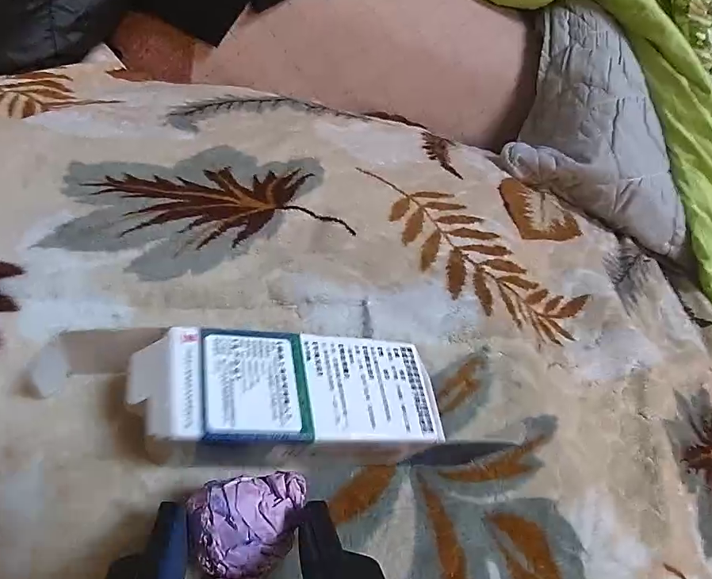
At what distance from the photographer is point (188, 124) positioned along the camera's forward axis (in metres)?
0.31

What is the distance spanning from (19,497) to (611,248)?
1.749 ft

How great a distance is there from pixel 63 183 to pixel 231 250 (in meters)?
0.10

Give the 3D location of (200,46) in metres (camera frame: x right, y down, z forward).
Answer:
(-0.135, -0.246, 0.422)

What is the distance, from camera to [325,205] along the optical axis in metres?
0.27

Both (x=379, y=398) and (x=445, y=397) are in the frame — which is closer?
(x=379, y=398)

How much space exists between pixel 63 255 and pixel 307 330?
4.11 inches

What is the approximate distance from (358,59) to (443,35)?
0.12m

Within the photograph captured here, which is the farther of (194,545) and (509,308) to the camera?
(509,308)

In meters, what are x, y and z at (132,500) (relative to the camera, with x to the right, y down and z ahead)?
(-0.060, 0.057, 0.114)

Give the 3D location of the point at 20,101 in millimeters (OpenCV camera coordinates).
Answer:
(-219, -147, 265)

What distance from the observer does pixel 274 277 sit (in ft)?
0.67

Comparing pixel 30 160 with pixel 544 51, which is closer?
pixel 30 160

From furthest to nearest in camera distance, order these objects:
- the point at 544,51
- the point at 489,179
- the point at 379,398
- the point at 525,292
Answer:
the point at 544,51
the point at 489,179
the point at 525,292
the point at 379,398

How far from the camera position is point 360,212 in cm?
28.2

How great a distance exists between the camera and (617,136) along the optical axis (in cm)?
47.3

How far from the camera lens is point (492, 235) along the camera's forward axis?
1.131 feet

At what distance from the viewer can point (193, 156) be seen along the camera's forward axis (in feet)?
0.91

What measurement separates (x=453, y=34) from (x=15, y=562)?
60.3 cm

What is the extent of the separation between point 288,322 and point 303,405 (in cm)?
6.6

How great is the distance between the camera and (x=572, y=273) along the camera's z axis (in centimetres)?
35.9

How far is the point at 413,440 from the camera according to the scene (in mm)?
132

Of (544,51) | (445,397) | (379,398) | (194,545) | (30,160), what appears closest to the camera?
(194,545)
